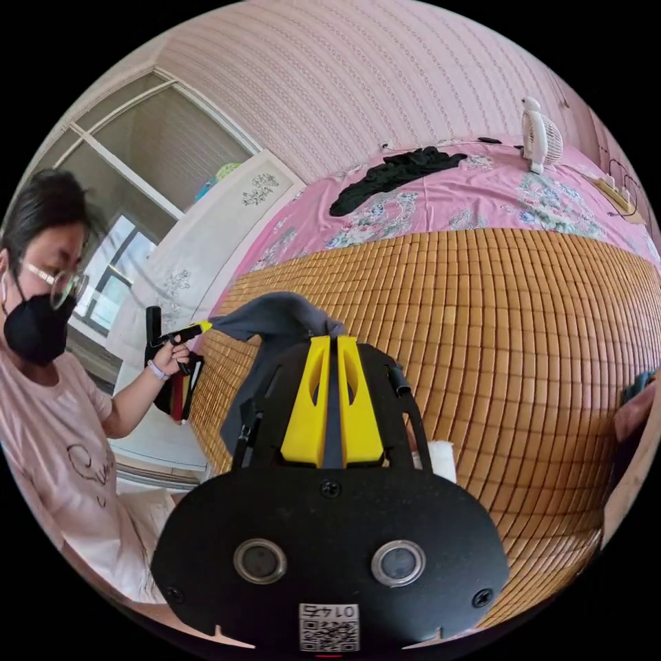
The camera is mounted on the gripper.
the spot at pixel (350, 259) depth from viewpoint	597 mm
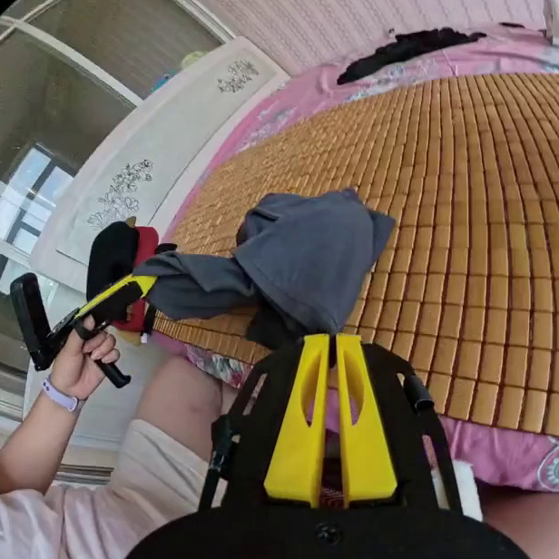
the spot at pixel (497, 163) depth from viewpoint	299 mm
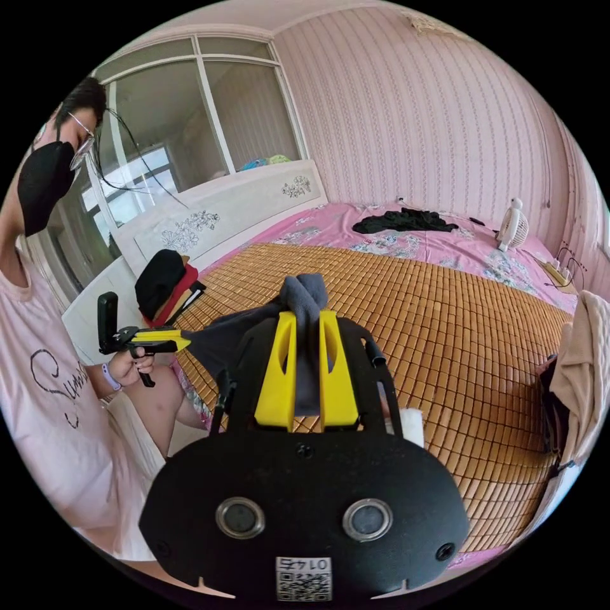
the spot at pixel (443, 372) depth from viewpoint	334 mm
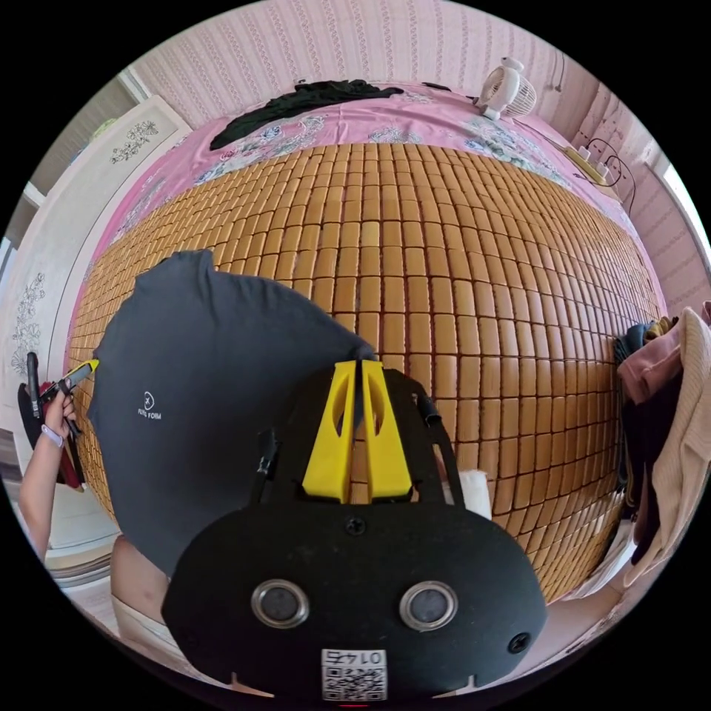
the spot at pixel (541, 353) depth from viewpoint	180 mm
